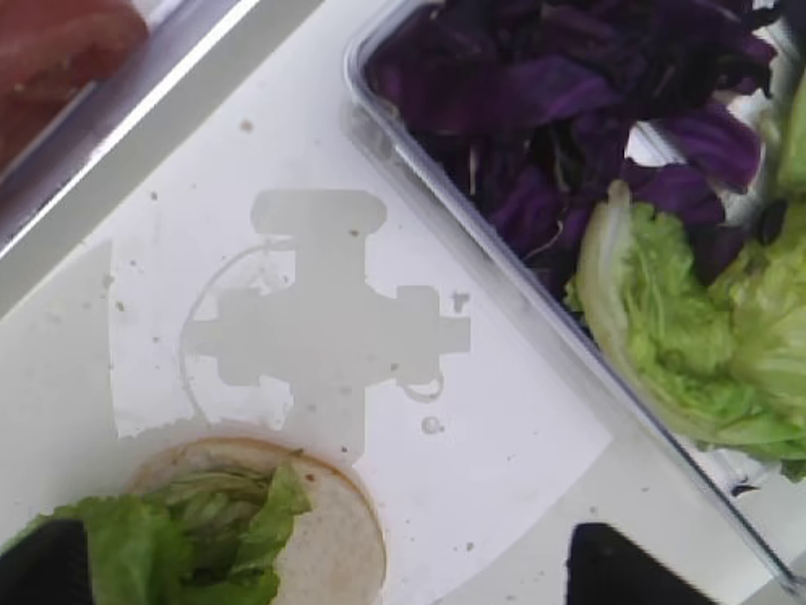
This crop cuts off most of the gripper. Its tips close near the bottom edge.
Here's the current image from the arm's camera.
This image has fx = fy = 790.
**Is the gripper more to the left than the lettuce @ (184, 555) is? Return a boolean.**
False

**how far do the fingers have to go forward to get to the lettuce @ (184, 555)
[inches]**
3.6

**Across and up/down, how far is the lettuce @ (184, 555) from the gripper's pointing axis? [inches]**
left 1.6, then down 2.3

